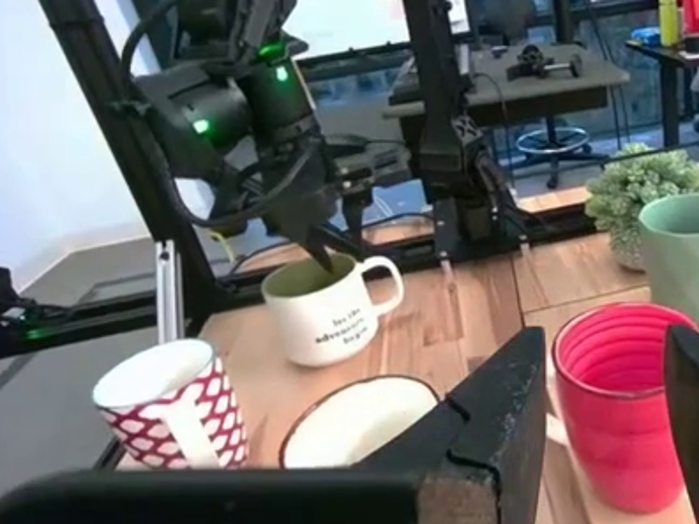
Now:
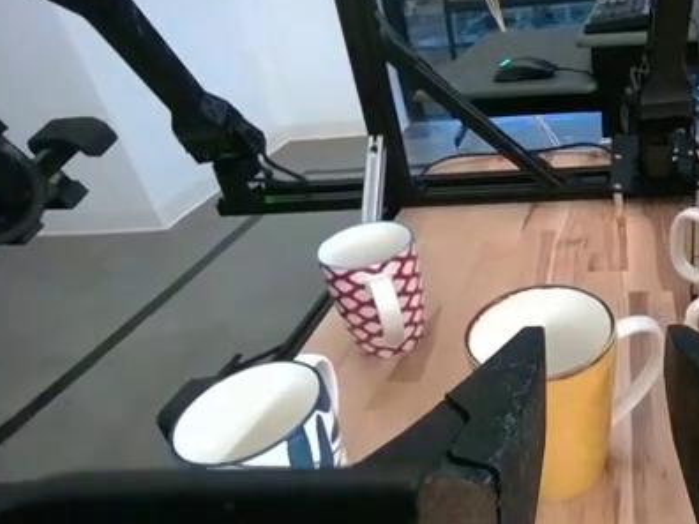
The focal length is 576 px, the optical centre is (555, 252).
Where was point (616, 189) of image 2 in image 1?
[443, 257]
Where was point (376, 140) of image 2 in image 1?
[166, 245]
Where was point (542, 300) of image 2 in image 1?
[364, 396]
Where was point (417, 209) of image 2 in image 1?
[229, 313]
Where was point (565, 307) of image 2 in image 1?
[388, 399]
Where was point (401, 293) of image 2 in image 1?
[209, 418]
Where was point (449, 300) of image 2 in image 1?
[274, 410]
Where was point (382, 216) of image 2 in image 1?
[184, 329]
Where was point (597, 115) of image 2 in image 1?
[418, 183]
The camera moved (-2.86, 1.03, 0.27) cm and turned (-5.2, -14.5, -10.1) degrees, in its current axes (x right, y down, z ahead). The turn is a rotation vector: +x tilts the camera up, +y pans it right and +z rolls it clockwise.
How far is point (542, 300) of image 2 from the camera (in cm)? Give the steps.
Match in image 1: (364, 396)
Lens distortion: small
Without the rotation = (364, 396) rotated by (5.2, 14.5, 10.1) degrees = (501, 315)
Shift in x = 501 - 542 = -41 px
Pixels from centre = 501 - 555 = -54 px
Depth = (focal length × move right - pixels from centre × move ahead) / shift = (576 × (-2.86) - (-54) × 0.27) / (-41) = (-1647.36 - (-14.58)) / (-41) = -1632.78 / (-41) = 39.8 cm
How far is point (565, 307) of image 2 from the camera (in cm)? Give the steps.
Match in image 1: (388, 399)
Lens distortion: small
Without the rotation = (388, 399) rotated by (5.2, 14.5, 10.1) degrees = (522, 322)
Shift in x = 522 - 565 = -43 px
Pixels from centre = 522 - 555 = -33 px
Depth = (focal length × move right - pixels from centre × move ahead) / shift = (576 × (-2.86) - (-33) × 0.27) / (-43) = (-1647.36 - (-8.91)) / (-43) = -1638.45 / (-43) = 38.1 cm
